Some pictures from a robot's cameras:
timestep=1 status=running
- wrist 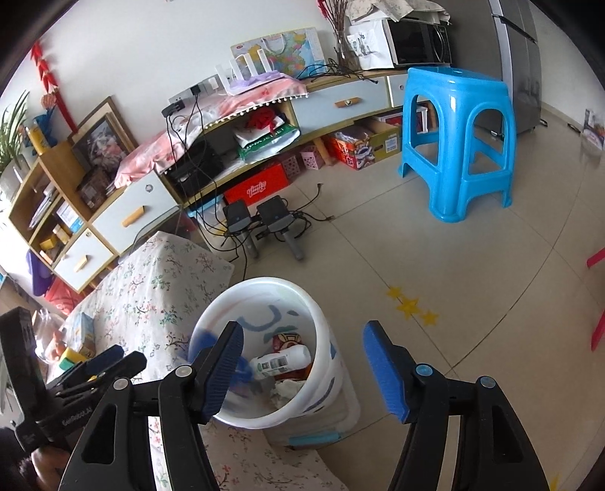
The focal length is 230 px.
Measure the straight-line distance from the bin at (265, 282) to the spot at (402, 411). 25.5 centimetres
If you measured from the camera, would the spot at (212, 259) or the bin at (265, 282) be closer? The bin at (265, 282)
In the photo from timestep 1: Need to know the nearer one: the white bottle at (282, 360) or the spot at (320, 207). The white bottle at (282, 360)
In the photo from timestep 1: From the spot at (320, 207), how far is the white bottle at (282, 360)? 64.4 centimetres
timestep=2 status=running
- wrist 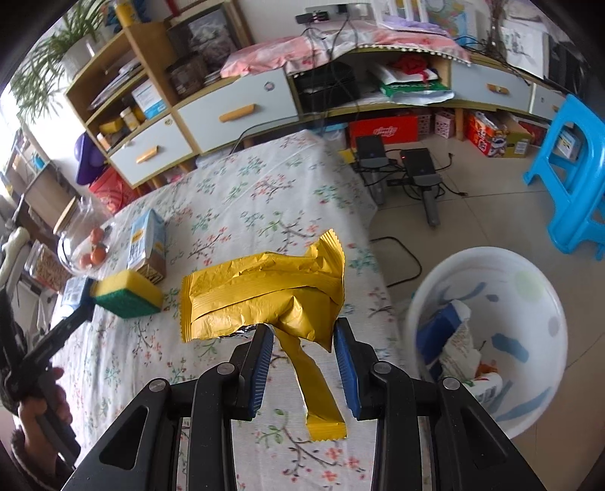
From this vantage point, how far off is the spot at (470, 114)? 61.4 centimetres
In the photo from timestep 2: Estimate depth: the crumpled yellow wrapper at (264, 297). 11.8 centimetres
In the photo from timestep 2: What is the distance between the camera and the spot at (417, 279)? 50.7 centimetres
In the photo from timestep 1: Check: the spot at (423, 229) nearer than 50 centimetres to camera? No
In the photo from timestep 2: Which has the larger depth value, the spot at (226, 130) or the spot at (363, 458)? The spot at (226, 130)
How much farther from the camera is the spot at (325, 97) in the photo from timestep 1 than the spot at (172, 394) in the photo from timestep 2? 67.4 centimetres
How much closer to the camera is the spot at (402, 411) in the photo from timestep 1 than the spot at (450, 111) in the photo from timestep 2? 58.6 centimetres
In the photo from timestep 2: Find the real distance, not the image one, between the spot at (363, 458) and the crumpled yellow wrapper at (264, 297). 13.2 centimetres
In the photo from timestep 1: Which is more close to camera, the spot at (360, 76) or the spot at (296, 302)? The spot at (296, 302)
